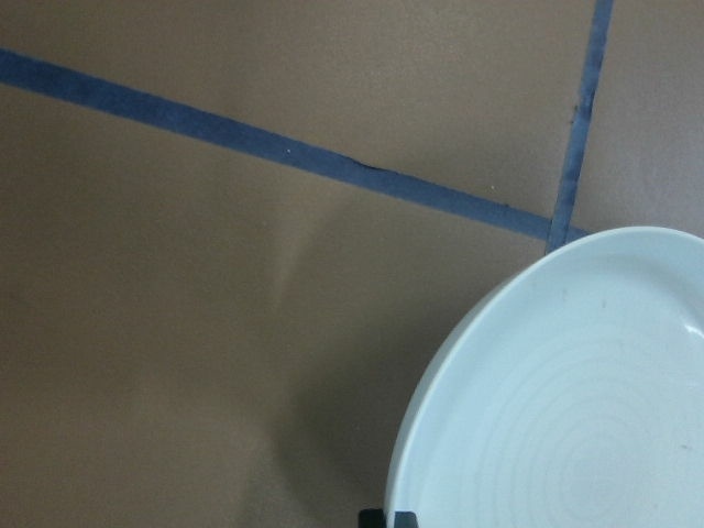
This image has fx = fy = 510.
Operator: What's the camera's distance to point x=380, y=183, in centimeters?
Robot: 19.4 centimeters
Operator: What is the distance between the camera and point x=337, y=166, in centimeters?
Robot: 18.7 centimeters
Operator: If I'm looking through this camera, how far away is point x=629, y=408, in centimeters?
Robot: 20.3 centimeters
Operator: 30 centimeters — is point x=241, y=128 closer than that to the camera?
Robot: yes
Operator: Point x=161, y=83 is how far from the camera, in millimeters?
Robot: 164 millimeters
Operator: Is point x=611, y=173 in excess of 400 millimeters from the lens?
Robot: no
